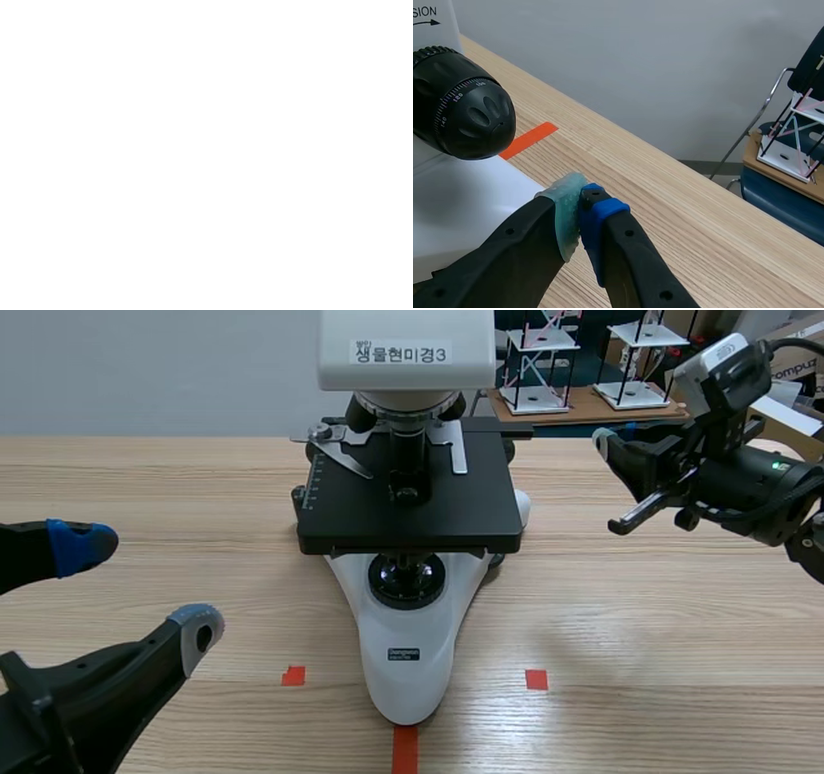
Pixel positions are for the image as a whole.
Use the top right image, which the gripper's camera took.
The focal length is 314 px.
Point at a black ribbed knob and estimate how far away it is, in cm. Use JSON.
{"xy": [453, 104], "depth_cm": 15.8}
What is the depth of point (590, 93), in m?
1.078
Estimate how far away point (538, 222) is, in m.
0.095
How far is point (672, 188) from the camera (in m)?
0.361
